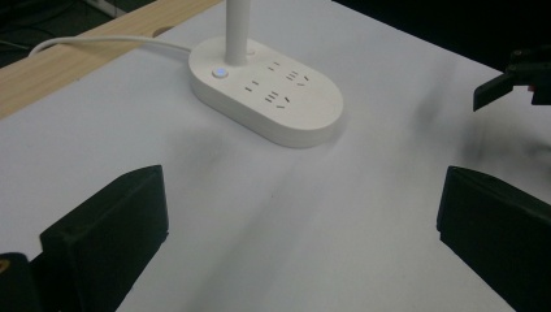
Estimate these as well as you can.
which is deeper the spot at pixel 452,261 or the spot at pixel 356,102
the spot at pixel 356,102
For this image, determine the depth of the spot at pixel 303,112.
28.0 cm
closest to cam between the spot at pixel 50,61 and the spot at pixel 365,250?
the spot at pixel 365,250
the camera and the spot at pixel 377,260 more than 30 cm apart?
nope
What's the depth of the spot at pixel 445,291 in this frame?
23.0 cm
